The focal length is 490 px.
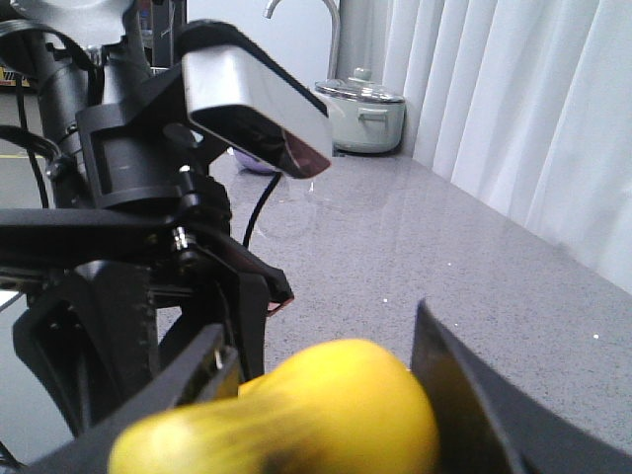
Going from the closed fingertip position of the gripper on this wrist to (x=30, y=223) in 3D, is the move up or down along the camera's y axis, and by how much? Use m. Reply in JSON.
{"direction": "up", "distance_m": 0.033}

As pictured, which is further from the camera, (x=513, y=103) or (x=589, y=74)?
(x=513, y=103)

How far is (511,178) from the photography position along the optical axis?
35.46 inches

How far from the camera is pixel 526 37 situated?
33.65 inches

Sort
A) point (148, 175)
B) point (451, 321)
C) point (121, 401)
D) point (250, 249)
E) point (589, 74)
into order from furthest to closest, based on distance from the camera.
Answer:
point (589, 74) → point (250, 249) → point (451, 321) → point (148, 175) → point (121, 401)

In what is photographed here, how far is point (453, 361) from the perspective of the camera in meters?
0.090

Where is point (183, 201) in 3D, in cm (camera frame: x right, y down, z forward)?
(-5.0, -0.9, 18.7)

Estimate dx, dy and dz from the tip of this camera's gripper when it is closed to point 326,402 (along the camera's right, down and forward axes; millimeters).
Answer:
(-1, -3, -37)

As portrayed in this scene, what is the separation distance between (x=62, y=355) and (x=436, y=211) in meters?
0.792

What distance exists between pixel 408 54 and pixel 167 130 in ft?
3.718

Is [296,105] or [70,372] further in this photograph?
[296,105]

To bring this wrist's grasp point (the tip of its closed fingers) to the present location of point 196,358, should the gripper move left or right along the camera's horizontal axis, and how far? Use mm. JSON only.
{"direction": "left", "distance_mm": 25}

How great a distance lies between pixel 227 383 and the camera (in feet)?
0.318

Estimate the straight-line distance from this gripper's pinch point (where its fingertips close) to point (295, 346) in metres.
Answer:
0.386

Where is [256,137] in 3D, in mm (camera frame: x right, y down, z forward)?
(-22, -34, 191)

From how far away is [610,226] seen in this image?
0.710 m

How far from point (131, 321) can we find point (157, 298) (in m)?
0.049

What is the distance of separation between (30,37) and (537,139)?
79.3cm

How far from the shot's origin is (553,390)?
0.481 meters

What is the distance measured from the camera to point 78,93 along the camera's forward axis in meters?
0.229

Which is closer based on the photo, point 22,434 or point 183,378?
point 183,378

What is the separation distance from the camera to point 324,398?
8.0cm

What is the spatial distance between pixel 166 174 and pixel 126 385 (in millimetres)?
84

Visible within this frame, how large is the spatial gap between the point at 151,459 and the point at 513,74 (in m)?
0.960

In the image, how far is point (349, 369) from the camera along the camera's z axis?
87 millimetres

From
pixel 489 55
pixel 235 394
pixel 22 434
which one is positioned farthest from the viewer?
pixel 489 55

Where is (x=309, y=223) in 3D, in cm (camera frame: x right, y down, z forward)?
(-0.5, -0.3, 77.0)
